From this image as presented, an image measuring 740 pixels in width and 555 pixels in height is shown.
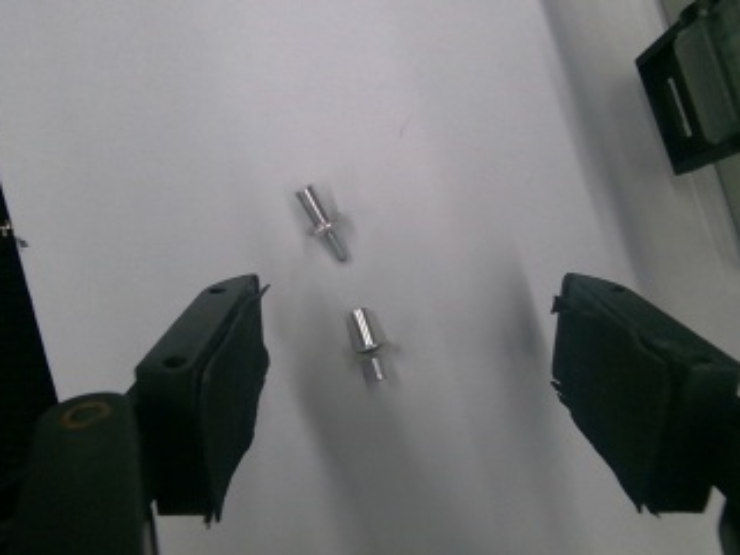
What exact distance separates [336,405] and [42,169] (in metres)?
0.10

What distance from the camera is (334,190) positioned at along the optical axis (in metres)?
0.12

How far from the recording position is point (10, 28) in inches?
5.01

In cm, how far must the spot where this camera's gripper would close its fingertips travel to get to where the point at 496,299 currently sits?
2.2

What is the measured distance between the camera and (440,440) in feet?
0.39

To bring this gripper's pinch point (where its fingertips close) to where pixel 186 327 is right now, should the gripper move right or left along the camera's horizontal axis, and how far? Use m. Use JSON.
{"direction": "left", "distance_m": 0.036}

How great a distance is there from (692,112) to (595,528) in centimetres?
9.1

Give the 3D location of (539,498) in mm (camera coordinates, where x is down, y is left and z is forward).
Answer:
(51, -39, 115)

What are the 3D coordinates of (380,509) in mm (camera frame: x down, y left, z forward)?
(55, -2, 119)

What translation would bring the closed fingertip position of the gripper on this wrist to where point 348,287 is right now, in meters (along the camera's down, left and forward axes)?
(-0.004, 0.013, 0.007)

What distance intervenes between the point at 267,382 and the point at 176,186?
5.3 cm

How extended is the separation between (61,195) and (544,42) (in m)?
0.12

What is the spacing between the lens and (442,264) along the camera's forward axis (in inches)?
4.62

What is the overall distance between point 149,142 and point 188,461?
0.287 ft

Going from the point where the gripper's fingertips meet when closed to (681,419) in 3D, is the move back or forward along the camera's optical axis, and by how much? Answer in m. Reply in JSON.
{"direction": "back", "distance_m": 0.050}

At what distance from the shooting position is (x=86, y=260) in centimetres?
12.6

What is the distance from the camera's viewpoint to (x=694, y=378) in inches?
2.41

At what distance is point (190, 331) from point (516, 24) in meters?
0.10

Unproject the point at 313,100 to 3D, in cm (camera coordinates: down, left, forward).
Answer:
(-4.2, 1.4, 12.0)

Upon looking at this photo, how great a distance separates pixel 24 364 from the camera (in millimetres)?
141

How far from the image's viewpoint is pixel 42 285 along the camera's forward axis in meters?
0.13

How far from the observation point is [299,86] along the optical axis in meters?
0.12
